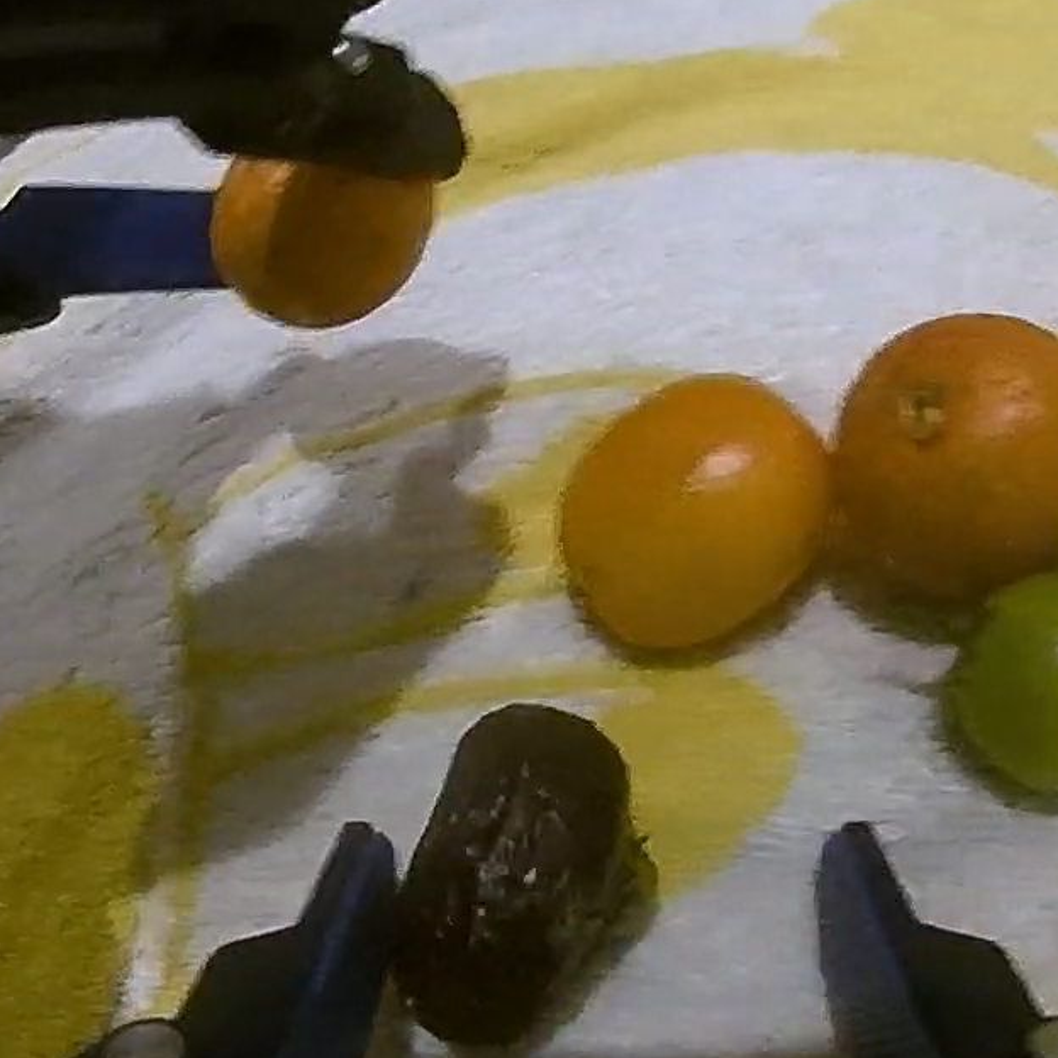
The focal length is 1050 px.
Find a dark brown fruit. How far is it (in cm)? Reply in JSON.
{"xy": [519, 887], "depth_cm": 10.7}
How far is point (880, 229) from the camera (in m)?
0.210
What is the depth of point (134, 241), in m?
0.153
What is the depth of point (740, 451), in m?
0.140
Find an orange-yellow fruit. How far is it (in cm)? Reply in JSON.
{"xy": [697, 514], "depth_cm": 14.0}
